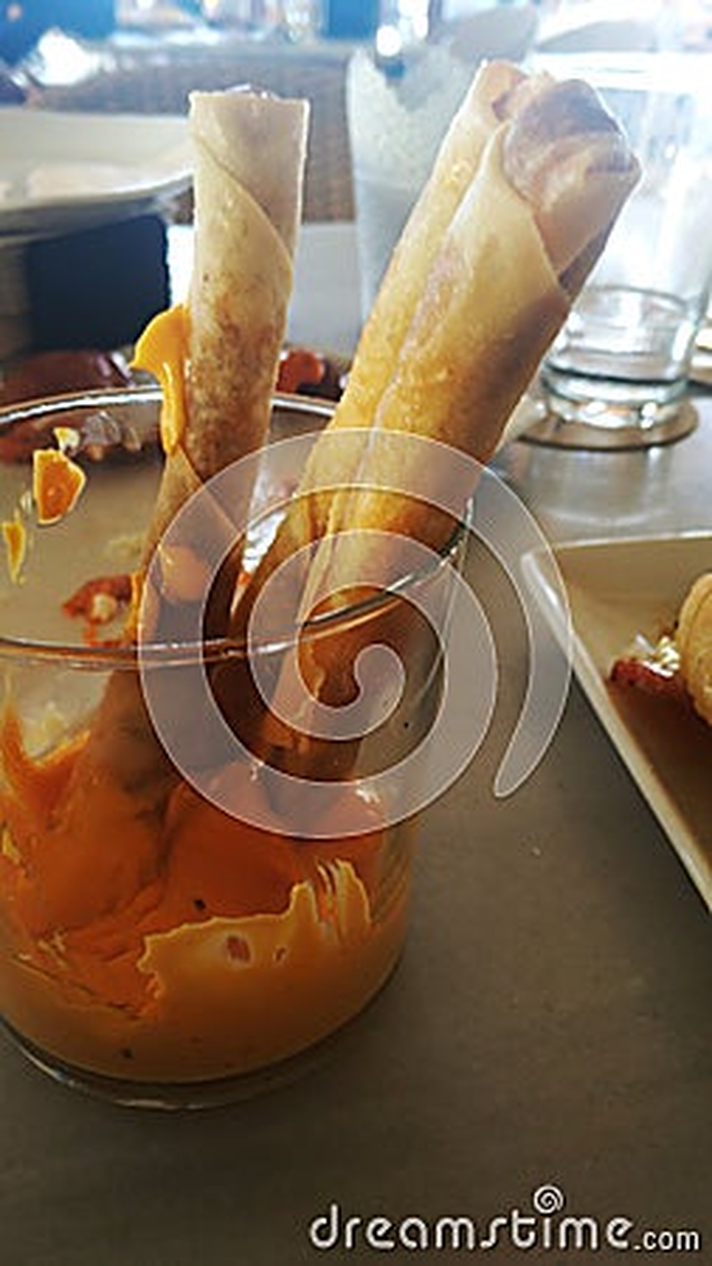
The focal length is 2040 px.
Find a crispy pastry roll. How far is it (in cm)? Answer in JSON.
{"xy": [204, 395], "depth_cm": 31.3}
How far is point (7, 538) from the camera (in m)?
0.41
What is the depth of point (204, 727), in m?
0.30
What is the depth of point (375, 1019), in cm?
35.4
